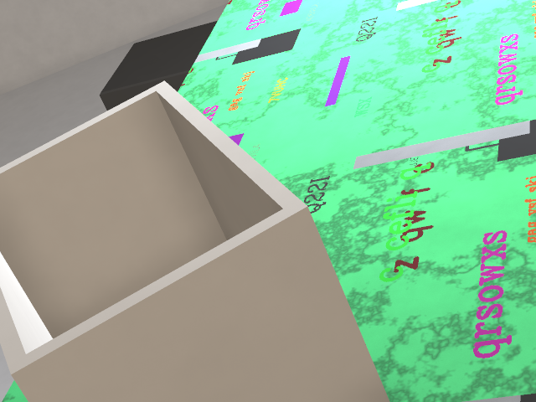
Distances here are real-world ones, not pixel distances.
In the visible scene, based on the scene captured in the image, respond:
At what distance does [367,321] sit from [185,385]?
202 mm

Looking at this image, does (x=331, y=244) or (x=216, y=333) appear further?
(x=331, y=244)

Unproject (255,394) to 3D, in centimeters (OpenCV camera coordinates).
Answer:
(-0.8, 12.4, 69.2)

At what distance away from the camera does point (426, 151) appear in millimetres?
1003

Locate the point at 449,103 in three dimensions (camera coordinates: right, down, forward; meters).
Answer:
(0.178, -0.096, 1.064)

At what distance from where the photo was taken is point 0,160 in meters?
3.71

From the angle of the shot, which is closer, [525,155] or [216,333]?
[216,333]

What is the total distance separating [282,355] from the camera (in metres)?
0.69

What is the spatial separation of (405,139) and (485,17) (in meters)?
0.24

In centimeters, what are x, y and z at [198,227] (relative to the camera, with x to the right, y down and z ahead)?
(-6.2, 2.3, 96.2)

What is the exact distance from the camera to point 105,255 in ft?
3.08

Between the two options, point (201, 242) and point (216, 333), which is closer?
point (216, 333)

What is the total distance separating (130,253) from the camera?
94.6 centimetres

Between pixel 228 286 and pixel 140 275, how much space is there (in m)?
0.32

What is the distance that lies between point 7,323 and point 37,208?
0.24m

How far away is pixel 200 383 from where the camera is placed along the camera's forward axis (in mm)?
673

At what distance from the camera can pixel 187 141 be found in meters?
0.89

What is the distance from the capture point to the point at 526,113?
994 millimetres

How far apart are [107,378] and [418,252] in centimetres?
32.2

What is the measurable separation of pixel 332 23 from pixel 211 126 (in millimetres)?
581

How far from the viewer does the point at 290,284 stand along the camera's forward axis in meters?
0.67
